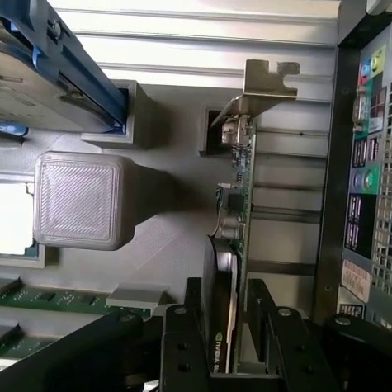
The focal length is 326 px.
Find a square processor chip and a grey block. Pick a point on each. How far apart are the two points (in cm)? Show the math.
Square processor chip: pixel (5, 216), depth ≈ 23.0 cm
Grey block: pixel (79, 199), depth ≈ 9.5 cm
Difference in the image plane ≈ 10.3 cm
Depth difference = 23.0 - 9.5 = 13.5 cm
Straight-line distance = √(difference in the image plane² + depth difference²) = √(10.3² + 13.5²) = 17.0 cm
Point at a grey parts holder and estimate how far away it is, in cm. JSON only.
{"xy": [175, 248], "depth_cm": 23.8}
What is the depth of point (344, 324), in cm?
10.1
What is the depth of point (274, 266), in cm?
24.1
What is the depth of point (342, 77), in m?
0.21
